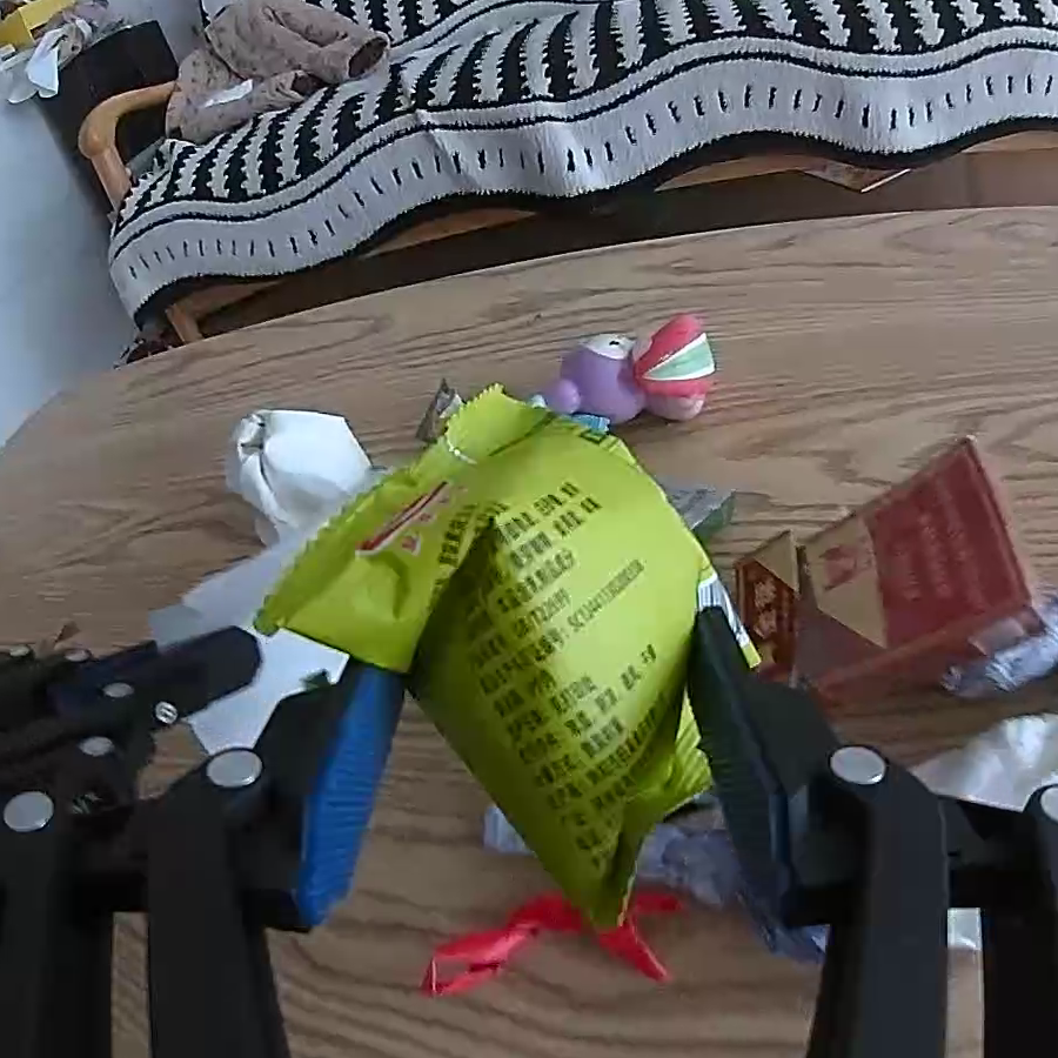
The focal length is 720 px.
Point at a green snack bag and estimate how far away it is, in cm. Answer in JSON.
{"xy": [520, 568], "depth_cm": 9.8}
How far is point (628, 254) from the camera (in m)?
0.432
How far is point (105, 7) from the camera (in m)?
1.237
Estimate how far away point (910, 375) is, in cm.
29.3
